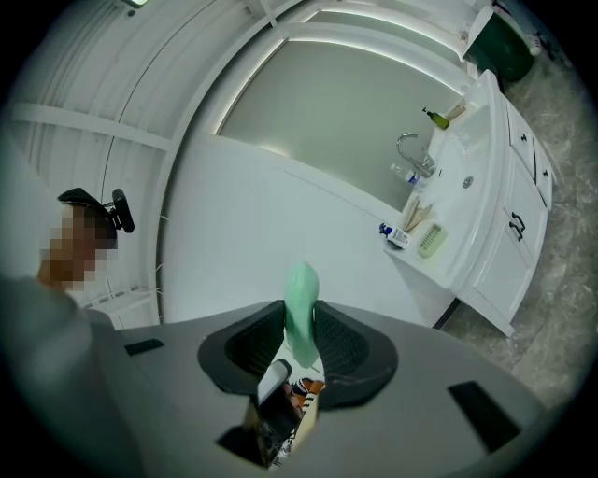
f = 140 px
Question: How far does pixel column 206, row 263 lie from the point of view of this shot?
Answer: Approximately 109.1 centimetres.

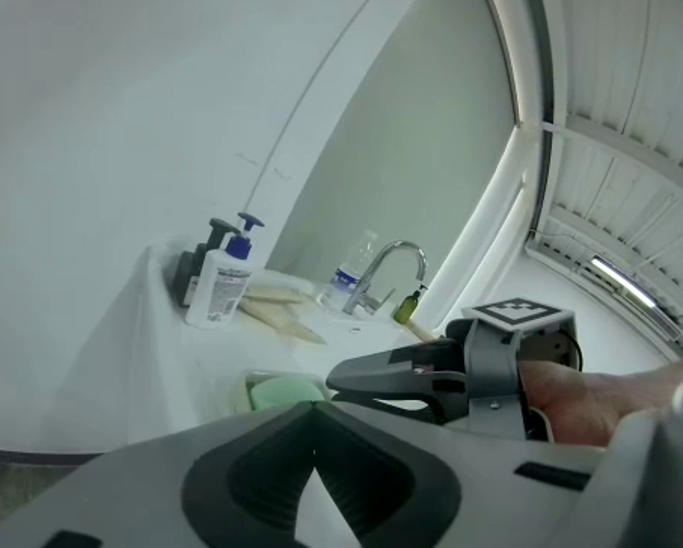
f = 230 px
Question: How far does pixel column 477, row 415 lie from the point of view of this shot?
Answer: Approximately 9.9 centimetres.

